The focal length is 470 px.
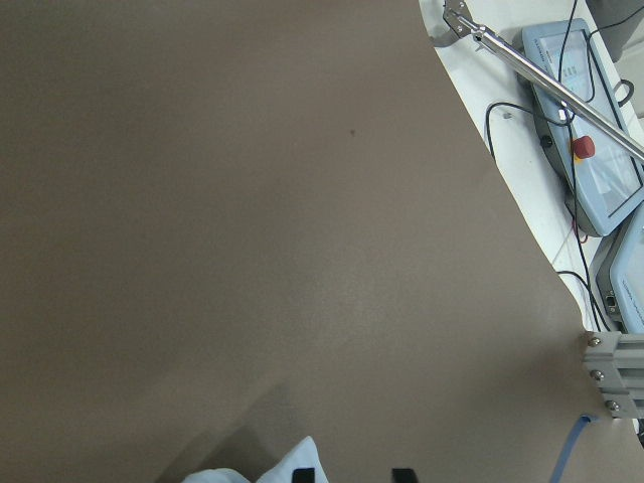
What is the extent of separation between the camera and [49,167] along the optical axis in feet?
0.565

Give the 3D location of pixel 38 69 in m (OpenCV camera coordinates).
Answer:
(-0.107, -0.066, 0.176)

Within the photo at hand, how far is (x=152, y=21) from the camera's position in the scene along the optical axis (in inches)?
8.19

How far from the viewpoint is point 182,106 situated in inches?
8.23

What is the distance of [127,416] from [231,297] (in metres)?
0.061

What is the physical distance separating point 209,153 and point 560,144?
1.779ft

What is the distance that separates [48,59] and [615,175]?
0.735m

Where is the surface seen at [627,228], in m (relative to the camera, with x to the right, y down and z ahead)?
(0.452, -0.023, 0.691)

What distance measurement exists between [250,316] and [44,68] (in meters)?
0.127

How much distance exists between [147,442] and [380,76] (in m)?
0.239

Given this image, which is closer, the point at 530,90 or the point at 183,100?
the point at 183,100

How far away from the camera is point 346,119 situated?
0.270 m

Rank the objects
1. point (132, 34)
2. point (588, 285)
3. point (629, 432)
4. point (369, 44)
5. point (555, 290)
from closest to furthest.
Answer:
point (132, 34) < point (369, 44) < point (555, 290) < point (629, 432) < point (588, 285)

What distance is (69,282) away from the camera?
169 mm

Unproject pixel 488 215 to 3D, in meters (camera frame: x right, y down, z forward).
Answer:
(0.120, -0.021, 0.338)

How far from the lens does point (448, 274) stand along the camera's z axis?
298 millimetres

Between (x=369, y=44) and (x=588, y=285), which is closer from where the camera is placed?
(x=369, y=44)

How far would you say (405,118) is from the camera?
0.991 feet

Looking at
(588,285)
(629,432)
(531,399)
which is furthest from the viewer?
(588,285)

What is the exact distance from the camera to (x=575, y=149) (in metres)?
0.607

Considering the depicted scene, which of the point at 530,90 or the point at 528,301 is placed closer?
the point at 528,301

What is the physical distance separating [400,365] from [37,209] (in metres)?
0.189

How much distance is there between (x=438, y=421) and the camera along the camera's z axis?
268mm
